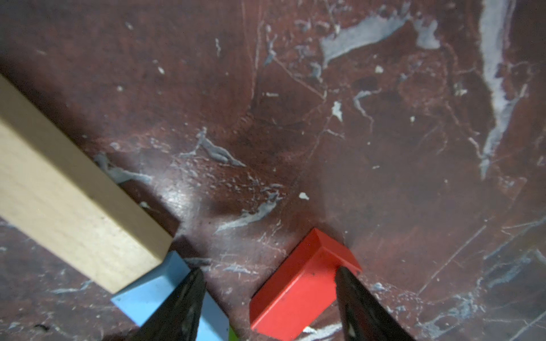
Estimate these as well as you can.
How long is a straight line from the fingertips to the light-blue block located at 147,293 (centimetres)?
Around 5.6 cm.
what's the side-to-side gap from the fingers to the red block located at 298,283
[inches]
0.6 in right.
